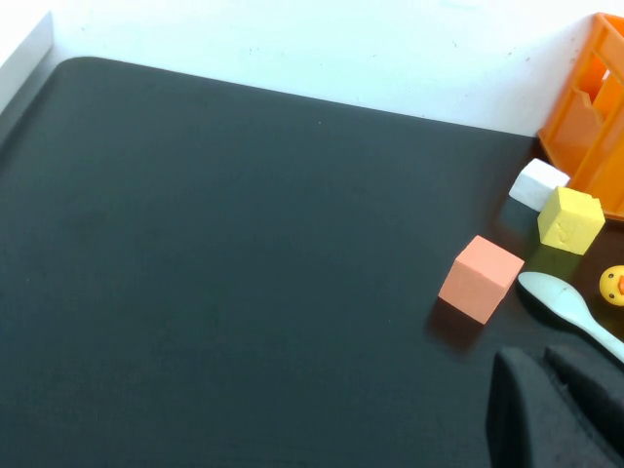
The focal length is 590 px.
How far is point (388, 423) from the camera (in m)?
0.331
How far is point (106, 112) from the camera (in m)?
0.516
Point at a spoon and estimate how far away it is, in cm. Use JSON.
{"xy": [549, 290], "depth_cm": 44.7}
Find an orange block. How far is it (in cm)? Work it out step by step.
Location: (484, 272)
Opposite edges: (460, 310), (498, 246)
Size in pixels = √((498 − 460)² + (310 − 246)²) = 74 px
Actual size ≈ 5.2 cm
Distance = focal length × actual size / size in pixels = 590 × 5.2 / 74 = 41.5 cm
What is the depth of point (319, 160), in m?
0.529
